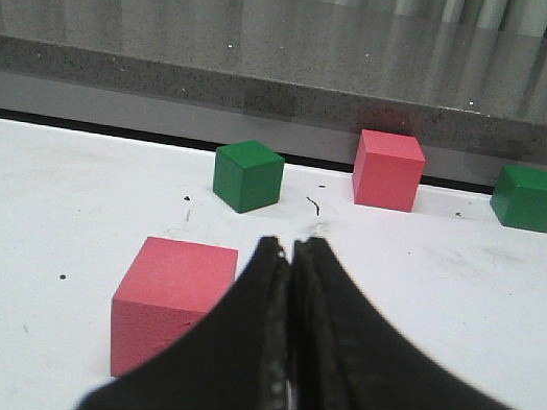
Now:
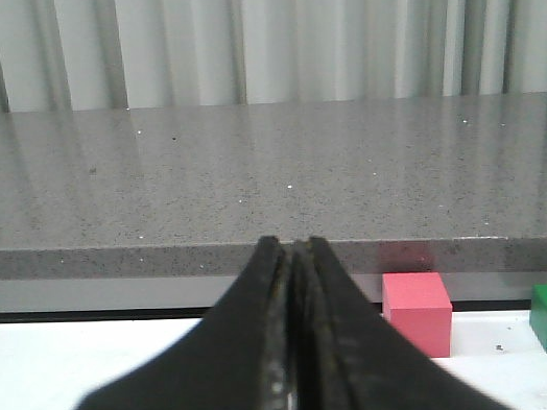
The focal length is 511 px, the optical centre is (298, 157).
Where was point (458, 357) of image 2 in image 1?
[419, 213]
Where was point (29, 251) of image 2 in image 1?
[5, 37]
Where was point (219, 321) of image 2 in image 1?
on the gripper
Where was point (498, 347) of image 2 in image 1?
[457, 214]
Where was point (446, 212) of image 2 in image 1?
[433, 90]
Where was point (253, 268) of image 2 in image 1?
on the gripper
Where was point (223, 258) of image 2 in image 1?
[207, 85]
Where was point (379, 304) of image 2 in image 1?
[351, 162]
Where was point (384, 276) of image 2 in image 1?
[363, 131]
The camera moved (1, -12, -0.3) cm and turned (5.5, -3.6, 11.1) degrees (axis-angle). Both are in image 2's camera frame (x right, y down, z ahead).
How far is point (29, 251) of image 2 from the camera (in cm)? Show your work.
Match in image 1: (5, 37)
Lens distortion: small
With the camera's turn undone = (5, 37) rotated by (-5.5, 3.6, -11.1) degrees = (37, 143)
Parallax in y = 143 - 251 = -108 px
Pixels from centre = 143 - 157 = -14 px
Depth = (focal length × move down - pixels from centre × move ahead) / parallax = (511 × (-12) - (-14) × (-0.3)) / (-108) = (-6132 - 4.2) / (-108) = -6136.2 / (-108) = 56.8 cm
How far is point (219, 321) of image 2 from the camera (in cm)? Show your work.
Match in image 1: it moves with the camera, so can't triangulate
Estimated depth ≈ 8.1 cm
